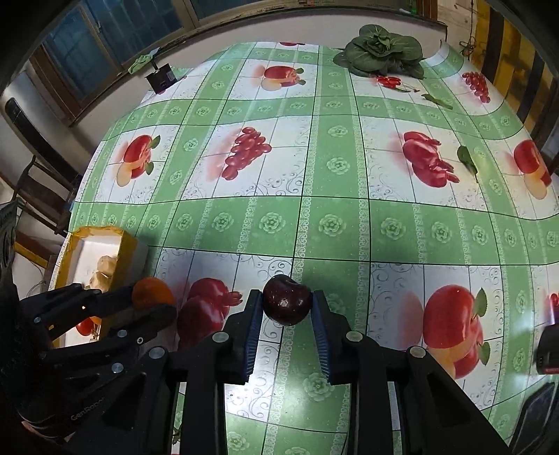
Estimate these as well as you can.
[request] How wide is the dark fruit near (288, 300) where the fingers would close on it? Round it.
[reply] The dark fruit near (288, 300): about 3 cm.
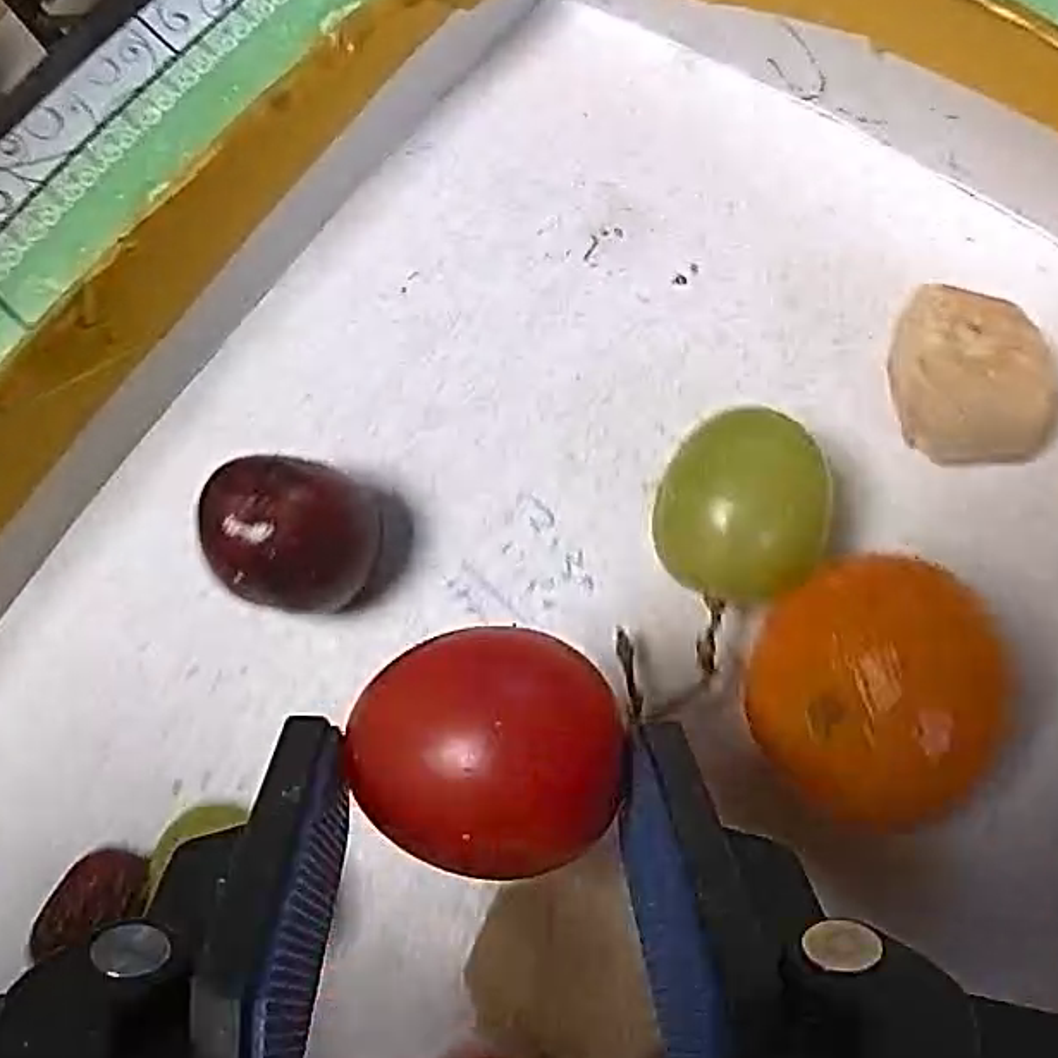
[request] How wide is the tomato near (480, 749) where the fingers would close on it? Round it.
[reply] The tomato near (480, 749): about 3 cm.
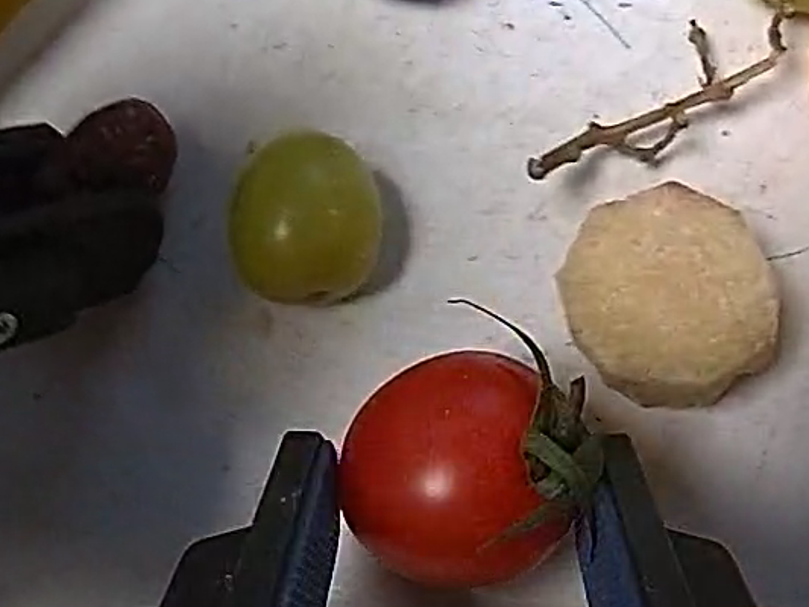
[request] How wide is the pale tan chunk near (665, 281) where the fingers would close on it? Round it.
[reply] The pale tan chunk near (665, 281): about 3 cm.
